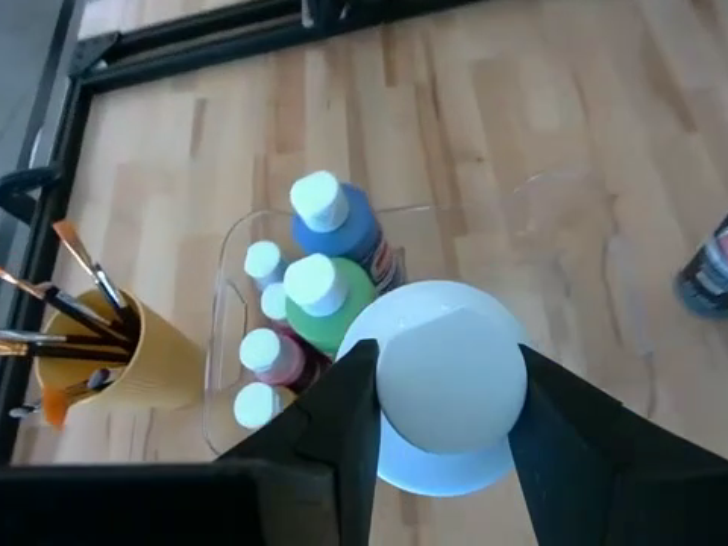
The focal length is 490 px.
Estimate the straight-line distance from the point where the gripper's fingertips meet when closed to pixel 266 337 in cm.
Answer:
21.6

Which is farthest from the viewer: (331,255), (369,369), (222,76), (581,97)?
(222,76)

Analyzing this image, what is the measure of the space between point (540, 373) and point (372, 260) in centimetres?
21.9

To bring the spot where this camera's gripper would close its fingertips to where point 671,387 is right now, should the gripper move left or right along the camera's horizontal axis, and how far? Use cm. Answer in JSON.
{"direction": "right", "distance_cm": 19.9}

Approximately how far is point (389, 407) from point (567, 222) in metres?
0.360

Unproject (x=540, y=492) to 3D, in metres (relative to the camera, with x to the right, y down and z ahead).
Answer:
(0.030, 0.037, 0.080)

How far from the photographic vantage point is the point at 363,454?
0.255 feet

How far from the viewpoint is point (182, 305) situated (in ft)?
1.513

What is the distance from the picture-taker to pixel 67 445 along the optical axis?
432 millimetres

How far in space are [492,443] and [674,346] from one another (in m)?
0.328

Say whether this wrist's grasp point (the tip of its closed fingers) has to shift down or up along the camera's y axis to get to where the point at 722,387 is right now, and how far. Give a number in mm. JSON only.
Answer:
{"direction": "down", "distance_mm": 59}

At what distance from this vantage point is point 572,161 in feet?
1.381

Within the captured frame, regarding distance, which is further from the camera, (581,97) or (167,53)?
(167,53)

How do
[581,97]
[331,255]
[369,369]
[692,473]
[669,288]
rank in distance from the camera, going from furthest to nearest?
[581,97]
[669,288]
[331,255]
[369,369]
[692,473]

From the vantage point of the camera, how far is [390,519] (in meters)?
0.343

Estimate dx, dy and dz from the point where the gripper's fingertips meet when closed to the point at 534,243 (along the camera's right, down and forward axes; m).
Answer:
(0.124, -0.045, 0.291)

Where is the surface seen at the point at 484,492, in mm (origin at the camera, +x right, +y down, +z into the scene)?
(84, 153, 334)

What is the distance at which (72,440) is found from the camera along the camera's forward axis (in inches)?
17.03

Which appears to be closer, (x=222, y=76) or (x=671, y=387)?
(x=671, y=387)

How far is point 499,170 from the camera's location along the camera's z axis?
1.426 ft

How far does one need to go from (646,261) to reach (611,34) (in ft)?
0.808

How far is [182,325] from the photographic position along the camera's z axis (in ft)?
1.483

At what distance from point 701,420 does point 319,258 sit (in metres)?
0.282

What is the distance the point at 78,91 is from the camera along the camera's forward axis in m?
0.600

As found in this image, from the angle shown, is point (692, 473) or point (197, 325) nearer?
point (692, 473)

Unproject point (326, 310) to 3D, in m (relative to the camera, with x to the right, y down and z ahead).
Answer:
(-0.019, 0.019, 0.254)

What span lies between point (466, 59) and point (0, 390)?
536mm
